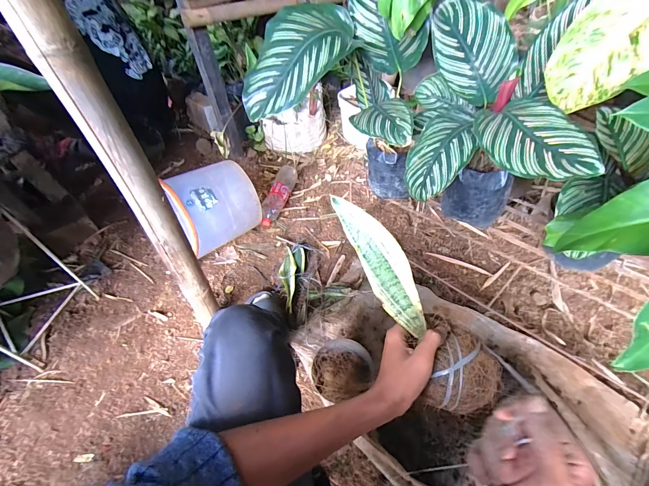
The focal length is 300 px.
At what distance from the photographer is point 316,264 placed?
1.086m

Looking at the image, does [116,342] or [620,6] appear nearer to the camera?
[620,6]

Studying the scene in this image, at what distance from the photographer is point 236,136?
4.735 feet

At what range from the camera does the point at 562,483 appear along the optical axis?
0.710ft

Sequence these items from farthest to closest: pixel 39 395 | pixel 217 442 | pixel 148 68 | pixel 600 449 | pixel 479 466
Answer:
1. pixel 148 68
2. pixel 39 395
3. pixel 600 449
4. pixel 217 442
5. pixel 479 466

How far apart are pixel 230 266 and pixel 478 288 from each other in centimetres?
86.0

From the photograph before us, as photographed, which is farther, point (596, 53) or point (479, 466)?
point (596, 53)

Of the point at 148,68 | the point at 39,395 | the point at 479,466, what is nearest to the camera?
the point at 479,466

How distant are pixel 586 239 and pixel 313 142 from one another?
4.198 ft

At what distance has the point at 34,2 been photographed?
0.327 meters

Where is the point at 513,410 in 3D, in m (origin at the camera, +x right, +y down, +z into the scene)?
(0.153, 0.136, 0.247)

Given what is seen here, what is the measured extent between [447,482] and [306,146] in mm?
1380

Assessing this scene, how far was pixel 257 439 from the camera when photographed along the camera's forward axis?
1.056ft

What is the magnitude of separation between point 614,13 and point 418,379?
0.565 m

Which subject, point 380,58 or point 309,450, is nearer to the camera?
point 309,450

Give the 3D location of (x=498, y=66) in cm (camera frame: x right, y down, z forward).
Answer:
(32.9, -33.5, 57.7)

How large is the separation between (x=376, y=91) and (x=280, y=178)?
2.301 feet

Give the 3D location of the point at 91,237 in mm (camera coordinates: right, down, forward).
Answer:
(-892, -22, 1166)

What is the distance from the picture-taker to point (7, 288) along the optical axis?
0.902 metres

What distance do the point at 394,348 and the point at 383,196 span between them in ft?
1.821

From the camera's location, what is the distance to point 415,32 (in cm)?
55.4

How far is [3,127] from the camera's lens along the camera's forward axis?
1395mm

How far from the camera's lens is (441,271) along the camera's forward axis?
3.393ft
